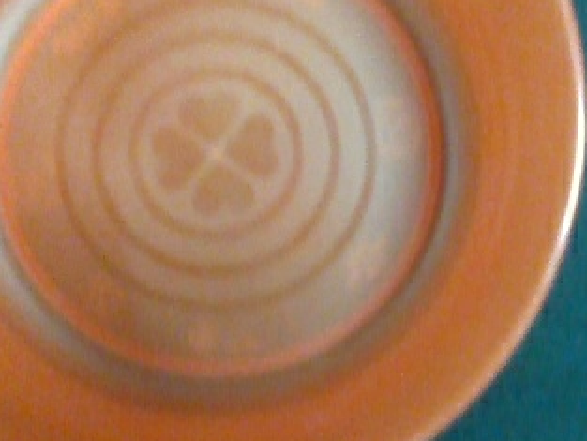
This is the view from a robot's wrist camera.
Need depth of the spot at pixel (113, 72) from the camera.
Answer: 21.4 cm
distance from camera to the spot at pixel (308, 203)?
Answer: 21.0 cm
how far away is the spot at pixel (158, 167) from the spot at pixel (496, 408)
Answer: 7.6 cm
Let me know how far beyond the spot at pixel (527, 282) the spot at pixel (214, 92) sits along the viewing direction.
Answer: 4.6 cm
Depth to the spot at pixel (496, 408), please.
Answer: 20.6 cm
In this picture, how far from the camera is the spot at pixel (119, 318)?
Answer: 21.1 cm
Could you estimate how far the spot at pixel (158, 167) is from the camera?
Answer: 21.2 cm
